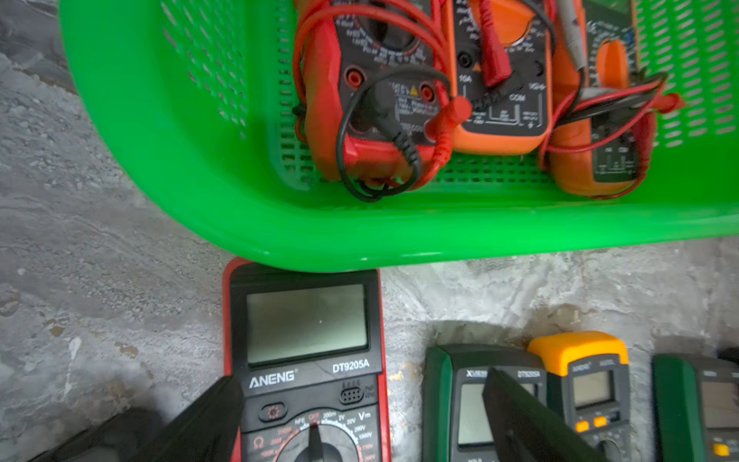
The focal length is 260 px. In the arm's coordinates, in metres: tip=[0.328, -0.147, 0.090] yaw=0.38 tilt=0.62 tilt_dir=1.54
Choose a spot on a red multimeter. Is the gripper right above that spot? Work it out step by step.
Red multimeter: at (308, 360)
Going straight down, the gripper lands at: (340, 346)
Error right in the image ≈ -0.016 m
Error up in the image ≈ -0.004 m
Image right, in the arm's axes = (cos(yaw), sin(yaw)) = (cos(0.38), sin(0.38)) = (0.929, 0.371)
Image up, in the arm's axes = (-sin(yaw), cos(yaw)) = (-0.371, 0.929)
Move = error right × image right + error up × image up = -0.016 × (0.929, 0.371) + (-0.004) × (-0.371, 0.929) = (-0.013, -0.010) m
Goal = tip + move = (0.328, -0.147) + (-0.013, -0.010) = (0.315, -0.157) m
Length of the move = √((-0.013)² + (-0.010)²) = 0.016 m
Lined up (within 0.02 m)? 0.016 < 0.02, so yes
